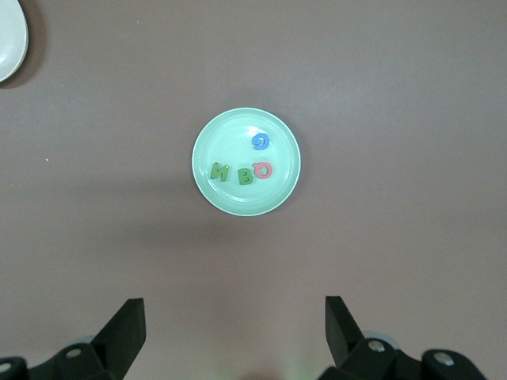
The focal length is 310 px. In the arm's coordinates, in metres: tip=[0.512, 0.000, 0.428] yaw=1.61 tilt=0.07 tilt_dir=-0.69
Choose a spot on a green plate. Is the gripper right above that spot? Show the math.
Green plate: at (245, 156)
Where the gripper would land: (258, 184)
Error right in the picture ~ -0.022 m
Error up in the picture ~ 0.054 m
Picture right, in the arm's axes = (cos(yaw), sin(yaw)) = (cos(1.61), sin(1.61)) = (-0.039, 0.999)
Picture up, in the arm's axes = (-sin(yaw), cos(yaw)) = (-0.999, -0.039)
Move = error right * picture right + error up * picture up = -0.022 * (-0.039, 0.999) + 0.054 * (-0.999, -0.039) = (-0.053, -0.024) m
Target = tip + move = (0.512, 0.000) + (-0.053, -0.024) = (0.459, -0.024) m
Length of the move = sqrt((-0.053)**2 + (-0.024)**2) = 0.058 m
Lined up (within 0.02 m)? 0.058 >= 0.02, so no
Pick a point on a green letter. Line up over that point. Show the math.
Green letter: at (223, 172)
Where the gripper would land: (258, 184)
Error right in the picture ~ -0.066 m
Error up in the picture ~ 0.025 m
Picture right, in the arm's axes = (cos(yaw), sin(yaw)) = (cos(1.61), sin(1.61)) = (-0.039, 0.999)
Picture up, in the arm's axes = (-sin(yaw), cos(yaw)) = (-0.999, -0.039)
Move = error right * picture right + error up * picture up = -0.066 * (-0.039, 0.999) + 0.025 * (-0.999, -0.039) = (-0.022, -0.067) m
Target = tip + move = (0.512, 0.000) + (-0.022, -0.067) = (0.490, -0.067) m
Length of the move = sqrt((-0.022)**2 + (-0.067)**2) = 0.071 m
Lined up to begin with (within 0.02 m)? 0.071 >= 0.02, so no
